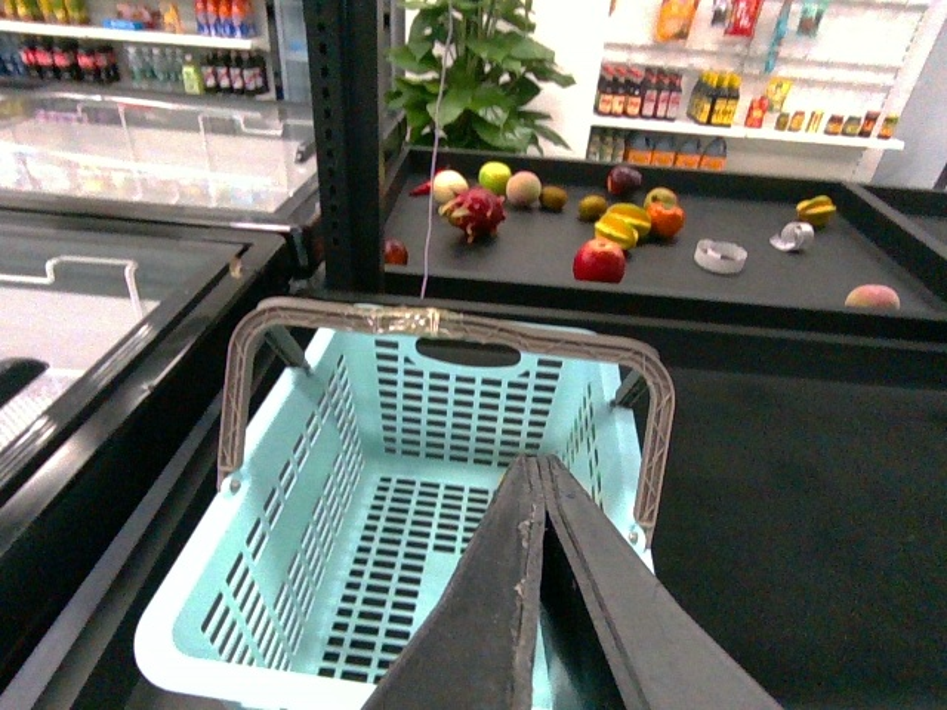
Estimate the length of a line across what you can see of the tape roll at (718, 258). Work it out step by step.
True size ~ 10.3 cm
Edge pixels: (694, 253), (744, 261)
Size in the image = sqrt((744 - 694)**2 + (261 - 253)**2) = 51 px
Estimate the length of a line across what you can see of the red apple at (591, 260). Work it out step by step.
True size ~ 9.3 cm
Edge pixels: (574, 260), (625, 260)
Size in the image = 625 - 574 = 51 px
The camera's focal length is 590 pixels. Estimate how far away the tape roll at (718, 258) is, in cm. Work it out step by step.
Distance from the camera = focal length * true size / size in the image = 590 * 10.3 / 51 = 119.2 cm
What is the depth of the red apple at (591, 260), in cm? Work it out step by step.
Distance from the camera = focal length * true size / size in the image = 590 * 9.3 / 51 = 107.6 cm
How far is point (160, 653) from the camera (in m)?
0.313
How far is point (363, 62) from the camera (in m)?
0.745
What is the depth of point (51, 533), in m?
0.428
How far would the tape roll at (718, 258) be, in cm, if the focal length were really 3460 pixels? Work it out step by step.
Distance from the camera = focal length * true size / size in the image = 3460 * 10.3 / 51 = 698.8 cm
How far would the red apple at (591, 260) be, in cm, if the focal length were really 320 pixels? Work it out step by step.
Distance from the camera = focal length * true size / size in the image = 320 * 9.3 / 51 = 58.4 cm
